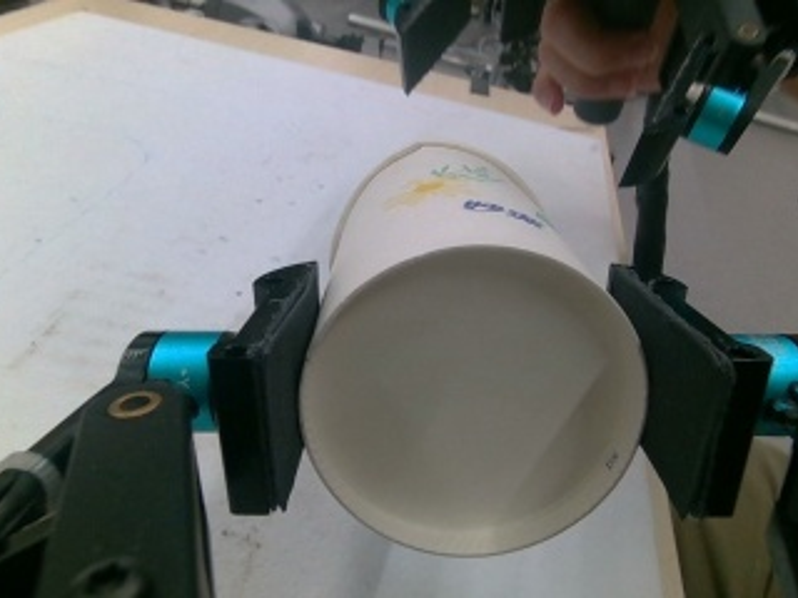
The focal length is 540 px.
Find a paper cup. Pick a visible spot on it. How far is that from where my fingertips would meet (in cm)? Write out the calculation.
Where the fingertips would meet: at (460, 334), depth ~ 11.4 cm
Paper cup: at (475, 382), depth ~ 8.0 cm
Forward = object depth - fingertip depth = 8.0 - 11.4 = -3.4 cm
Right of the fingertips ~ -0.1 cm
Down from the fingertips ~ 0.5 cm
Total distance = sqrt(forward**2 + right**2 + down**2) = sqrt((-3.4)**2 + (-0.1)**2 + 0.5**2) = 3.4 cm
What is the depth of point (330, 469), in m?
0.09
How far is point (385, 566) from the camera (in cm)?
18.3
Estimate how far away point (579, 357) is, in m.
0.08
